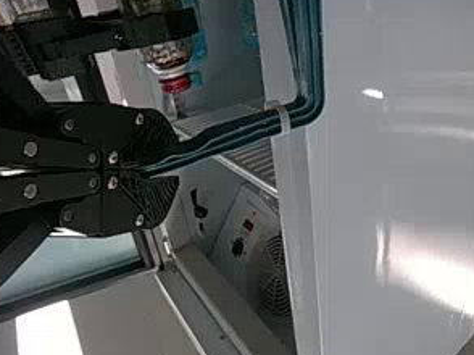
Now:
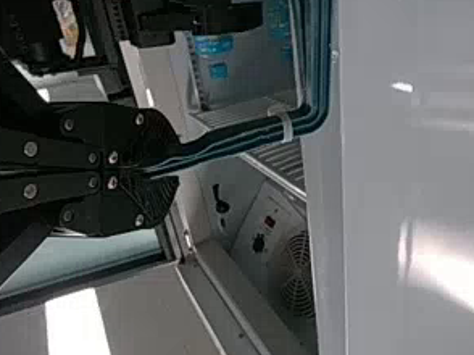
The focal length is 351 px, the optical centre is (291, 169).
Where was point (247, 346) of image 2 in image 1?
[228, 346]
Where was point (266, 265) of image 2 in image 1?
[245, 268]
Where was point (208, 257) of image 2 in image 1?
[188, 263]
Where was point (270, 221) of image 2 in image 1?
[248, 224]
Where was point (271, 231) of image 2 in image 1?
[250, 234]
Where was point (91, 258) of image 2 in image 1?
[67, 268]
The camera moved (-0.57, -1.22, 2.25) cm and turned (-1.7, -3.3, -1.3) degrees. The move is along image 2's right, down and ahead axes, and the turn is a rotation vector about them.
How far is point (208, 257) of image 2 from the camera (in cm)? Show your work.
Same point in image 1: (188, 263)
Lens distortion: small
With the camera's turn undone = (188, 263) rotated by (1.7, 3.3, 1.3) degrees = (208, 249)
Shift in y = 249 - 257 = -8 px, too small to triangulate
Estimated depth ~ 66.2 cm
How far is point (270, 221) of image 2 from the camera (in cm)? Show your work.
Same point in image 1: (248, 224)
Lens distortion: small
With the camera's turn undone = (248, 224) rotated by (1.7, 3.3, 1.3) degrees = (267, 212)
Shift in y = 212 - 221 = -9 px, too small to triangulate
Estimated depth ~ 64.2 cm
